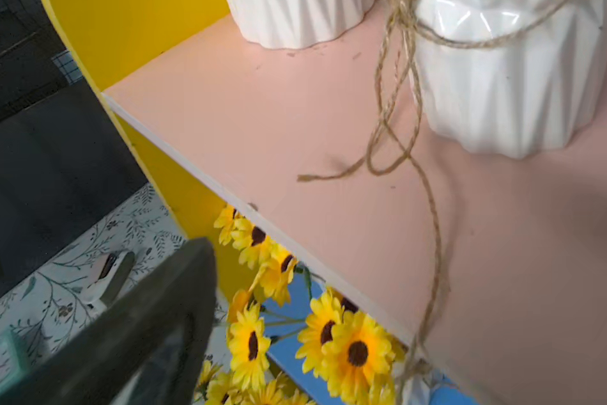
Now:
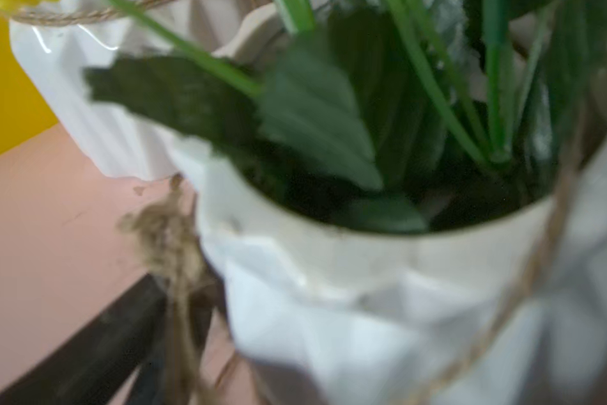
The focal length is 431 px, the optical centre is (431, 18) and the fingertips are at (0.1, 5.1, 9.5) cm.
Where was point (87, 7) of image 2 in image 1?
out of view
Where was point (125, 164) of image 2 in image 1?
[284, 36]
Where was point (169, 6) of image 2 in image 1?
out of view
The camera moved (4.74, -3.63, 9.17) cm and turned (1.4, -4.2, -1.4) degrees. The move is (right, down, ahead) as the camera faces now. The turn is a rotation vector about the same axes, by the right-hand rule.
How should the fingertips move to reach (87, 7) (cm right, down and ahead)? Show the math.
Same point in image 1: out of view, so can't triangulate
Depth ≈ 13.4 cm
Right of the camera = (x − centre x) × depth ÷ focal length = (87 − 431) × 13.4 ÷ 431 = -10.7 cm
Down from the camera = (y − centre y) × depth ÷ focal length = (7 − 18) × 13.4 ÷ 431 = -0.3 cm
Offset = (right, down, depth) − fingertips = (-10.7, -0.3, 13.4) − (0.1, 5.1, 9.5) = (-10.8, -5.4, 3.9) cm
Between the fingers? no
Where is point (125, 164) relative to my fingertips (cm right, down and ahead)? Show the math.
Same point in image 1: (284, 36)
Lens distortion: small
With the camera's turn undone = (284, 36) rotated by (-1.4, 4.2, 1.4) degrees = (318, 43)
Disparity in x = 318 − 125 = 193 px
Pixels from centre = 318 − 431 = -113 px
Depth = (focal length × move right − pixels from centre × move ahead) ÷ disparity = (431 × 4.74 − (-113) × 9.17) ÷ 193 = (2042.94 − (-1036.21)) ÷ 193 = 3079.15 ÷ 193 = 16.0 cm
Right of the camera ≈ -11.4 cm
Down from the camera ≈ 5.1 cm
Offset = (right, down, depth) − fingertips = (-11.4, 5.1, 16.0) − (0.1, 5.1, 9.5) = (-11.5, 0.0, 6.5) cm
Between the fingers? no
